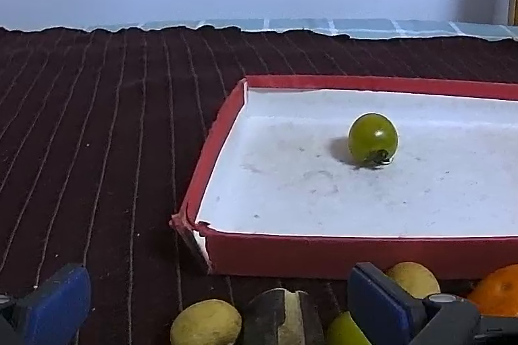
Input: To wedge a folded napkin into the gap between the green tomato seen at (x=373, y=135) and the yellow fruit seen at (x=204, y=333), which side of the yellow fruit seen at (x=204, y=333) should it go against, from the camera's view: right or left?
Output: Right.
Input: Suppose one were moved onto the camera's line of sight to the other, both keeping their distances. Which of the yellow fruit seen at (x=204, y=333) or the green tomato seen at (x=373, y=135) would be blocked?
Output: The green tomato.
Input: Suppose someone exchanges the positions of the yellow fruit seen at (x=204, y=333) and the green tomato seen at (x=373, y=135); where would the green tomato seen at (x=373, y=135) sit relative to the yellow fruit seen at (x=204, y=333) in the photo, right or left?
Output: Left.
